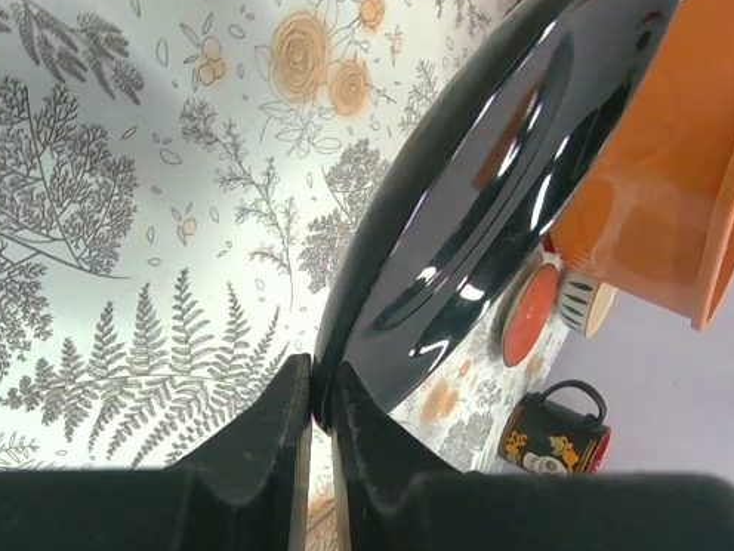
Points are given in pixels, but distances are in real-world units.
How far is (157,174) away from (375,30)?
0.145 m

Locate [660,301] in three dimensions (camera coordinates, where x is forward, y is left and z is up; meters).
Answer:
(0.566, -0.278, -0.025)

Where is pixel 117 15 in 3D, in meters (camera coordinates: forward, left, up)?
(0.192, 0.084, 0.088)

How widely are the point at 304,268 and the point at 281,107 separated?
0.090m

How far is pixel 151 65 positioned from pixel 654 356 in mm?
853

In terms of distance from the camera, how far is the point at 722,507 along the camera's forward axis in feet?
0.110

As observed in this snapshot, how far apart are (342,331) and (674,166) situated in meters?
0.325

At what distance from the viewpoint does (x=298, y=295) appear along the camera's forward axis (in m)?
0.323

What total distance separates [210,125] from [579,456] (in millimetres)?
661

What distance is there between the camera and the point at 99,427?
239 mm

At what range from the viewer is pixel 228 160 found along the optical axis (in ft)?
0.825

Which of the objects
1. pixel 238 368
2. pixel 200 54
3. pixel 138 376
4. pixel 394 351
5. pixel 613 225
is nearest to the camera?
pixel 394 351

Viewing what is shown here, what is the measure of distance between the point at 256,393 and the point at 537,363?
22.65 inches

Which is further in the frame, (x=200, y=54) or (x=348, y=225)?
(x=348, y=225)

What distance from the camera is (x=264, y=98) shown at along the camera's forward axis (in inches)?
10.10

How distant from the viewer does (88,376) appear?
0.226m

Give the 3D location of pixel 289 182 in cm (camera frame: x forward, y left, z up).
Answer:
(28.8, 3.9, 4.6)

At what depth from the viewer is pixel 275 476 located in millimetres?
78

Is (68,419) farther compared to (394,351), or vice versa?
(68,419)

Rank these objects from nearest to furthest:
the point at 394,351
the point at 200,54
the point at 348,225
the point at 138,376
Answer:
the point at 394,351 < the point at 200,54 < the point at 138,376 < the point at 348,225

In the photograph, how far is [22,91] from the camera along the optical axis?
17.5 cm

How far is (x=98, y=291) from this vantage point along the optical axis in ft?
0.716

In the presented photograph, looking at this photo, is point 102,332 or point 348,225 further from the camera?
point 348,225
